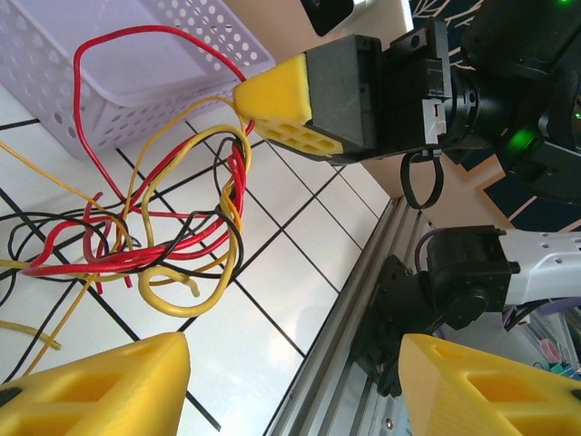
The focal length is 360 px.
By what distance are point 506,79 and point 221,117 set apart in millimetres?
311

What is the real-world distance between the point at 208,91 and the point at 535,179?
285 millimetres

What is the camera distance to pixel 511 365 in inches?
2.84

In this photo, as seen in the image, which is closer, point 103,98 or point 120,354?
point 120,354

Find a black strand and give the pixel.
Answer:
[89, 213]

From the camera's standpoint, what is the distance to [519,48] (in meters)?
0.211

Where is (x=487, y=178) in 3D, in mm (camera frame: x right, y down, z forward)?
(350, -73, 629)

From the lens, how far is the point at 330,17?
0.734ft

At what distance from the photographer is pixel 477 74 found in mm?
233

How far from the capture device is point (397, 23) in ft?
0.682

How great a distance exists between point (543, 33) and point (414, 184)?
49.6 cm

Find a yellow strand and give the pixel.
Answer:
[183, 311]

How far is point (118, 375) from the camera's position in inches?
2.77

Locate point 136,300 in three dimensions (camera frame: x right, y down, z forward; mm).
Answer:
(-110, 58, 259)

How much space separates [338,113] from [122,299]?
0.636 feet

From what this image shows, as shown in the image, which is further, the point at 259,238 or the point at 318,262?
the point at 318,262

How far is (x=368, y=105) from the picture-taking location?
0.641 feet

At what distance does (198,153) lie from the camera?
1.259 feet

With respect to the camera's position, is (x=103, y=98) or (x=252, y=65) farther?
(x=252, y=65)
